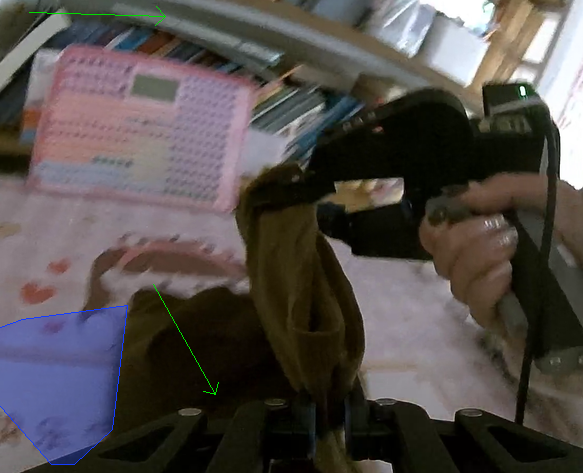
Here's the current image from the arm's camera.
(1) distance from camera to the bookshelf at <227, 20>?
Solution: I'd estimate 23.2 inches.
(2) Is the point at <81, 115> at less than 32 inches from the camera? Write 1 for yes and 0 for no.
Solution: 1
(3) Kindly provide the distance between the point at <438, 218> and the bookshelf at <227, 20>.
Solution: I get 22.2 inches.
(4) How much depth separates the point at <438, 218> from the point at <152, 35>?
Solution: Close to 13.3 inches.
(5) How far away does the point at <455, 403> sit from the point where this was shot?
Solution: 13.9 inches from the camera.
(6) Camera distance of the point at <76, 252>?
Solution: I'd estimate 14.9 inches.
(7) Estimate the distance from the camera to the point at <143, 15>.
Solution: Close to 19.0 inches.
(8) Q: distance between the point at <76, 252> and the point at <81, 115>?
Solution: Somewhere around 8.6 inches.
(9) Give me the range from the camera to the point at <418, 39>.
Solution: It's about 21.6 inches away.
